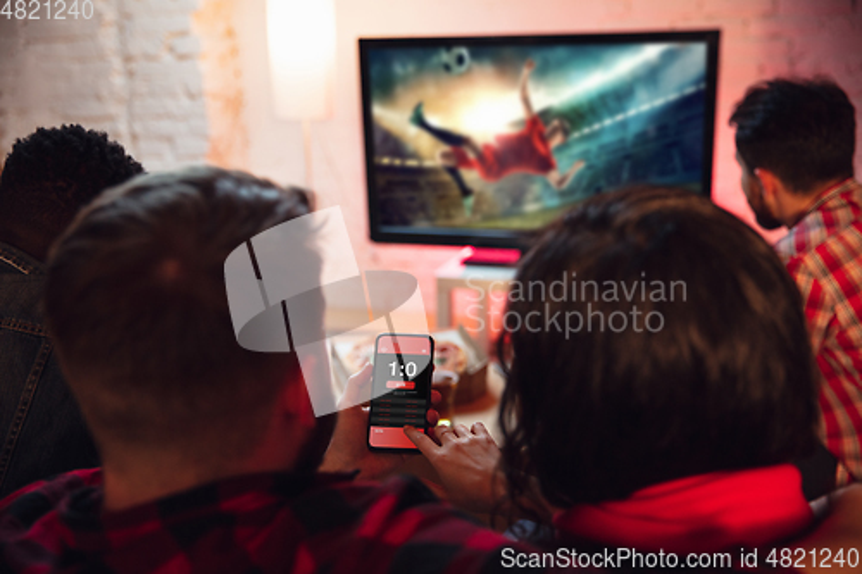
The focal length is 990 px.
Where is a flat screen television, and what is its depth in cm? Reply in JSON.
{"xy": [528, 128], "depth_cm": 241.3}
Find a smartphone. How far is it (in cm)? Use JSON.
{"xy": [400, 390], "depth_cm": 129.7}
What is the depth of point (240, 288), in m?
0.886
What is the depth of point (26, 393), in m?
1.238
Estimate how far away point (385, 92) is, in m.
2.469
